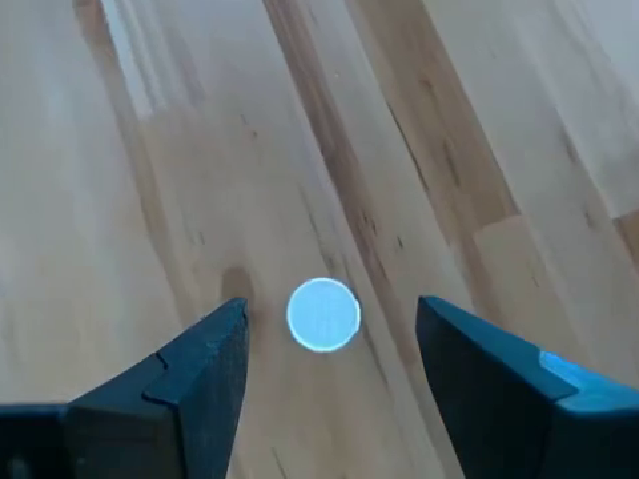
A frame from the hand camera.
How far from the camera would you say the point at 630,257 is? 229 mm
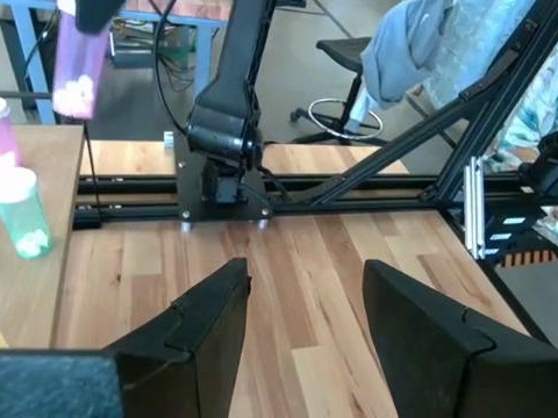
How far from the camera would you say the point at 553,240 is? 2093 mm
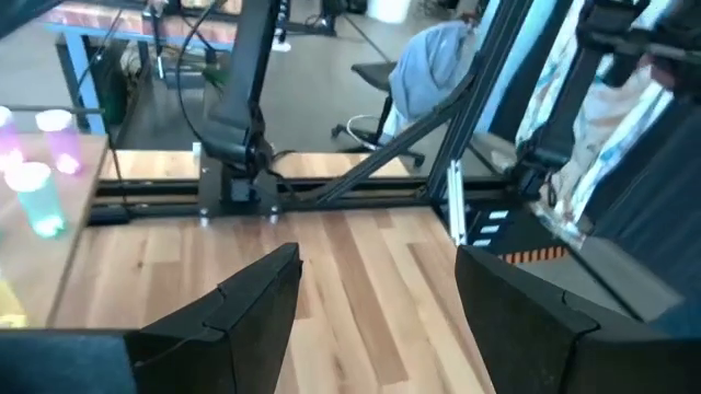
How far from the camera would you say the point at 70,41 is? 1278 mm
